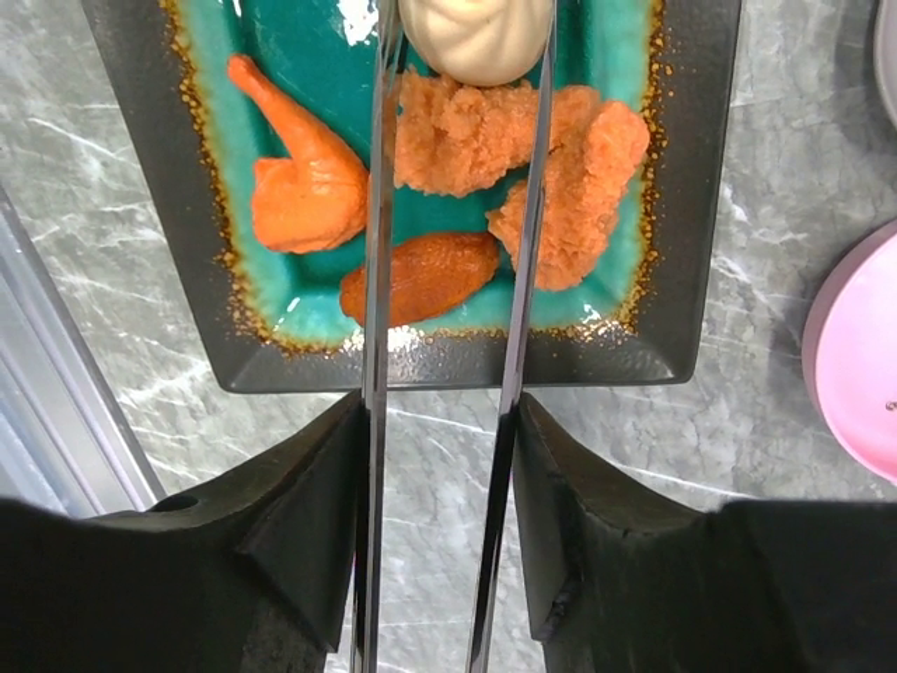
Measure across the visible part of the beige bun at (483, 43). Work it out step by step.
Physical span ≈ 4.0 cm
Edges: (409, 43), (547, 43)
Span in the image = 547 - 409 = 138 px
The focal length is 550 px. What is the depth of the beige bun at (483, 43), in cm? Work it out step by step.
Distance = focal length × physical span / span in the image = 550 × 4.0 / 138 = 15.9 cm
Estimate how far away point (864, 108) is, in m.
0.190
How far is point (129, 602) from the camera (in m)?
0.045
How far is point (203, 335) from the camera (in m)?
0.238
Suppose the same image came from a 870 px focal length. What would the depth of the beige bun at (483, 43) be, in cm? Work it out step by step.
Distance = focal length × physical span / span in the image = 870 × 4.0 / 138 = 25.2 cm
